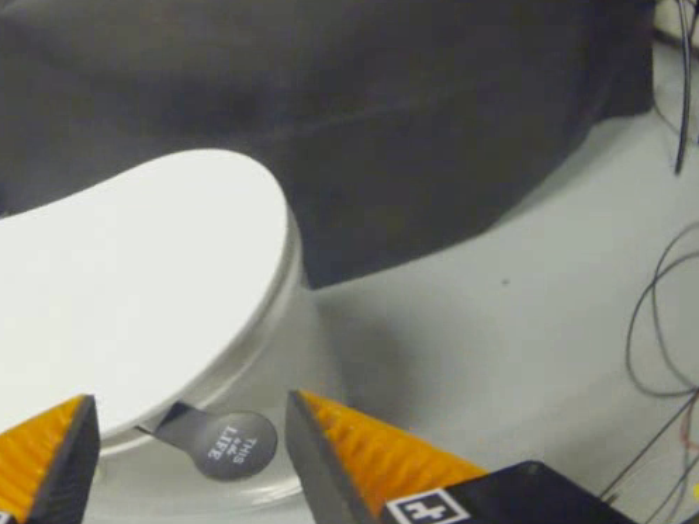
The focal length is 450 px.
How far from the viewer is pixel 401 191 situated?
2.235 ft

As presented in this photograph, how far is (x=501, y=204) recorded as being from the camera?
2.355 feet

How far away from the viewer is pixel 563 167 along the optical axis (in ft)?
2.371

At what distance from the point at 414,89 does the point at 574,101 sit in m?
0.287

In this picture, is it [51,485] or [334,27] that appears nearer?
[51,485]

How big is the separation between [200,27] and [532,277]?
56.7 centimetres

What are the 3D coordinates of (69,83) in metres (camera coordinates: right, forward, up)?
(-0.359, 0.470, 0.272)

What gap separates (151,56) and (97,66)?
0.077 metres

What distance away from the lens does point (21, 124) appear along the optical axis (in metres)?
0.499

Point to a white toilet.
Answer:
(269, 349)

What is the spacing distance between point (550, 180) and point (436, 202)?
22.2 centimetres

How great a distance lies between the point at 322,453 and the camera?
0.112 m

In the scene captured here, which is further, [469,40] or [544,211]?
[544,211]

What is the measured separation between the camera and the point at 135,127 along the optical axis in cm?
54.0

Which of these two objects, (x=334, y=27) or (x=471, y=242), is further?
(x=471, y=242)

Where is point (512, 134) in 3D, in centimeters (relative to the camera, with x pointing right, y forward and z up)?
(26.2, 63.5, 20.4)

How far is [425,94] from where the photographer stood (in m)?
0.567

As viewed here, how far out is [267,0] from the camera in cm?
44.2
